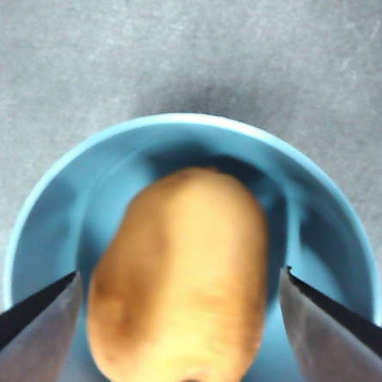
In which direction and by how much should the end effector translate sideways to align with the blue bowl at (49, 207)? Use centimeters. Roughly is fine. Say it as you would aloud.
left by five centimetres
